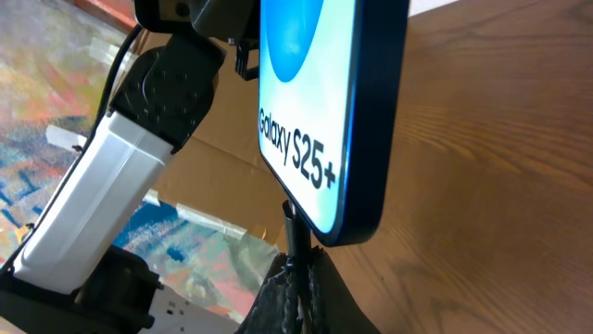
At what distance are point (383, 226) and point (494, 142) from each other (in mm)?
241

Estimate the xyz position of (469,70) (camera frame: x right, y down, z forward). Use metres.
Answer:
(0.333, -0.182, 0.566)

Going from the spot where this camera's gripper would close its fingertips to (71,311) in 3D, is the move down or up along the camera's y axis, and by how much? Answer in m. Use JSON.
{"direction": "down", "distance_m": 0.096}

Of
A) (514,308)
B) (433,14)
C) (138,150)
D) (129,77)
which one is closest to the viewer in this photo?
(129,77)

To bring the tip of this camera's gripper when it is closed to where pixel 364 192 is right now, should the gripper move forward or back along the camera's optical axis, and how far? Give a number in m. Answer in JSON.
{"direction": "back", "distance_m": 0.049}

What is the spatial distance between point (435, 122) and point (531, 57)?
0.571 feet

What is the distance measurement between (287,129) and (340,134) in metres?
0.029

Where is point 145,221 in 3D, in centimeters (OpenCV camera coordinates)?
(-44.9, 16.8, 90.7)

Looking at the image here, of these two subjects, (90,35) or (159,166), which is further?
(90,35)

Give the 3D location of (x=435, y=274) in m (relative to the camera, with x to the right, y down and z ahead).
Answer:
(0.209, 0.160, 0.443)

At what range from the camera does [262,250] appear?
40.41 inches

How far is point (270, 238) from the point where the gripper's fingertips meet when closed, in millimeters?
929

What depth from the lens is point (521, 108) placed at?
1.440ft

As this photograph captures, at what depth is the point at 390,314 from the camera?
1.575 feet

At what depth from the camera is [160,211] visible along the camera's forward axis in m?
0.913

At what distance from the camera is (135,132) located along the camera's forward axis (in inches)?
8.63

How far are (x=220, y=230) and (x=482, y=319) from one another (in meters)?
0.767

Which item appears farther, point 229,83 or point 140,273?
point 229,83

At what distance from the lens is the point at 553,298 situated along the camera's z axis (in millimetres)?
313

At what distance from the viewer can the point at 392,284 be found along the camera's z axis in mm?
502

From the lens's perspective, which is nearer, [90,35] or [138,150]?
[138,150]

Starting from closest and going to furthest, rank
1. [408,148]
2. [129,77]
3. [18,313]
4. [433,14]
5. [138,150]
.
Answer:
[129,77] < [138,150] < [18,313] < [408,148] < [433,14]

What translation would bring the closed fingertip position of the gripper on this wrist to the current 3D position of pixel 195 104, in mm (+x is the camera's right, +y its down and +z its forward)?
(-71, -79, 122)

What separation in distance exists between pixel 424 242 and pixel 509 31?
0.399 meters

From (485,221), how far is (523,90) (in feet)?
0.688

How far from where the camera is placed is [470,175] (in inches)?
18.25

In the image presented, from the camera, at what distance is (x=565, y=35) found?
429 millimetres
